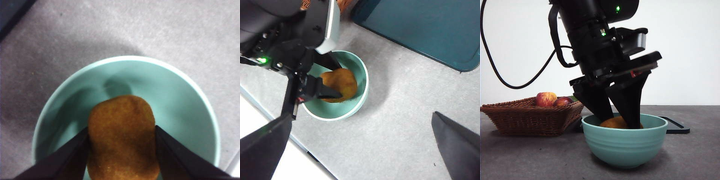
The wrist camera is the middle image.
[request] Is the dark teal tray at (x=427, y=14) less than 45 cm from the gripper's fingertips? Format: JSON
[reply] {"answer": true}
